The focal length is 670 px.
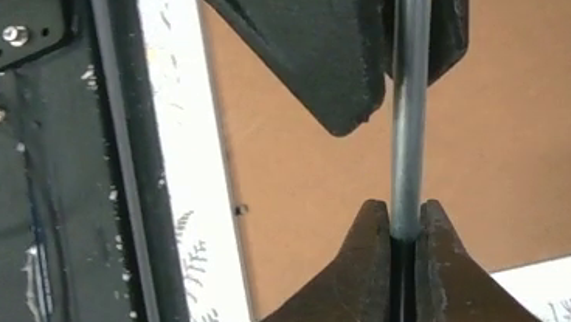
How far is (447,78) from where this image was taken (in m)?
0.32

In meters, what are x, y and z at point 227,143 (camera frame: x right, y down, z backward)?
(-0.030, -0.010, -0.375)

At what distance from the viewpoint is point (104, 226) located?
433 mm

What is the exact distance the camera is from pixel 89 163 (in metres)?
0.44

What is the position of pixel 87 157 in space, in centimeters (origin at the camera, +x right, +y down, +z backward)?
(-11.9, -0.3, -44.4)

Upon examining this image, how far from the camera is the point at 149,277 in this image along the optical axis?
0.42 m

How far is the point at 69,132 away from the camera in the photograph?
452 millimetres

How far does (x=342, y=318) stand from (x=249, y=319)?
28.1cm

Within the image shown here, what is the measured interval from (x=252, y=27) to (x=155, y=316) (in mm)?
340

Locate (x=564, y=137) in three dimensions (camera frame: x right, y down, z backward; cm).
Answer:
(12.7, -1.1, -28.9)

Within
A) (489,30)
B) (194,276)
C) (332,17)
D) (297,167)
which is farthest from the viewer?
(194,276)

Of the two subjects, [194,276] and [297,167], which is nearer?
[297,167]

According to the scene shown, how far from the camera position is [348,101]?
0.308ft

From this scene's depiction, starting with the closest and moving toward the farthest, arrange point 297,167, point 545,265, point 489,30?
point 545,265 < point 489,30 < point 297,167

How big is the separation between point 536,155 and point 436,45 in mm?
212

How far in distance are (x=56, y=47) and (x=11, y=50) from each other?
1.35 inches

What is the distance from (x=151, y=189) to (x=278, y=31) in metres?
0.34

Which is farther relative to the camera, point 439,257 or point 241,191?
point 241,191

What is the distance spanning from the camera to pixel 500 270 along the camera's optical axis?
0.30 metres

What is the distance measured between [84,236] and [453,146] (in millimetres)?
242

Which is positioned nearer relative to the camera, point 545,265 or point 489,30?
point 545,265

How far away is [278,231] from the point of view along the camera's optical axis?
13.98 inches

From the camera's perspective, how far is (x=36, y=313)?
0.45 metres
